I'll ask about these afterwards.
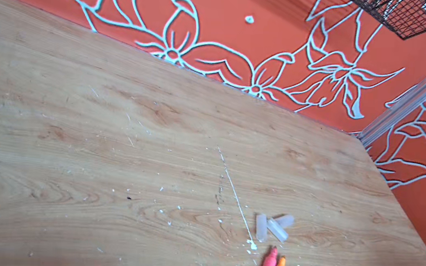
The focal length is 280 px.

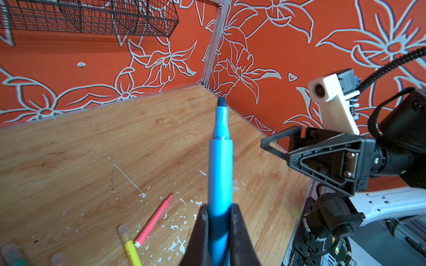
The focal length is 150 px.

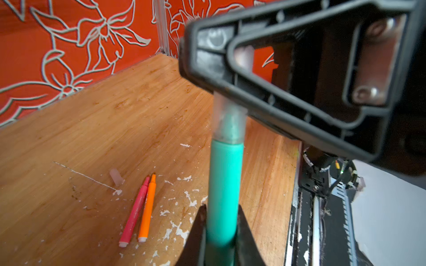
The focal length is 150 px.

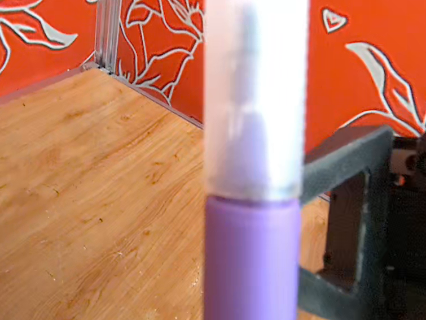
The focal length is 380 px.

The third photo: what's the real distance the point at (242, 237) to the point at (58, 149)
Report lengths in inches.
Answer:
19.4 in.
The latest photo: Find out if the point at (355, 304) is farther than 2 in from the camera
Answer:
Yes.
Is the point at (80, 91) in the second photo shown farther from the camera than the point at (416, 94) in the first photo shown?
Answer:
No.
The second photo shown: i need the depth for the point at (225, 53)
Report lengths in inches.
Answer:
31.7 in.
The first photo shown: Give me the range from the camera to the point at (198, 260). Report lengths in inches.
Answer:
12.9 in.
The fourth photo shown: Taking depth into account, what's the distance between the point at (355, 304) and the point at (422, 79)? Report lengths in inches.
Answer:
22.8 in.
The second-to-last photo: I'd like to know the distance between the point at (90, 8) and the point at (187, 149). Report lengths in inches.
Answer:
20.7 in.
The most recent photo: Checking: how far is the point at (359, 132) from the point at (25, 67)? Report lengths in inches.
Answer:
28.4 in.
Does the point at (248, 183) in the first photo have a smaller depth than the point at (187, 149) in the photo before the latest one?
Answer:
No.
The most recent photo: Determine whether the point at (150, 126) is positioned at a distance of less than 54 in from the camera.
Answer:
Yes.
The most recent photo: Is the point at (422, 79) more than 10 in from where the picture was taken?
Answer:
Yes.
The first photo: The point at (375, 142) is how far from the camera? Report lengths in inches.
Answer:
36.2 in.
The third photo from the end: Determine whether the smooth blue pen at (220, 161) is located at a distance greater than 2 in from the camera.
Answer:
Yes.
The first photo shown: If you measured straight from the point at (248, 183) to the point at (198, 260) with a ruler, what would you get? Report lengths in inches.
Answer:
6.9 in.
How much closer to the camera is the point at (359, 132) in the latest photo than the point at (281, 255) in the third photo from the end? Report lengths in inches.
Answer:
10.0 in.
